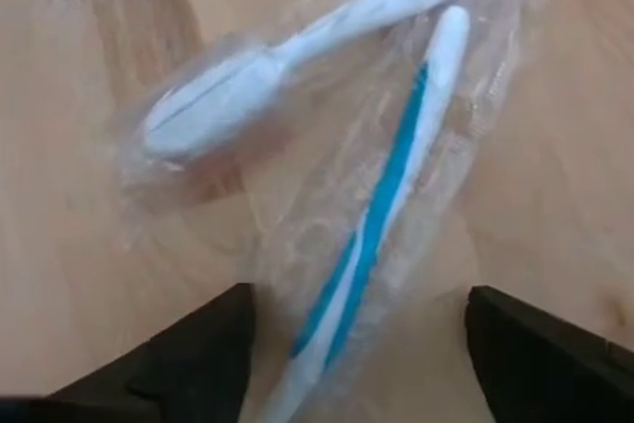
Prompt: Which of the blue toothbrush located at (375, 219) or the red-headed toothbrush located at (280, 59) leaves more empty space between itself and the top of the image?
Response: the blue toothbrush

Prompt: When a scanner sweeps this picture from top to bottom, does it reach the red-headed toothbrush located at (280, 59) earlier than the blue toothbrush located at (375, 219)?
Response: yes

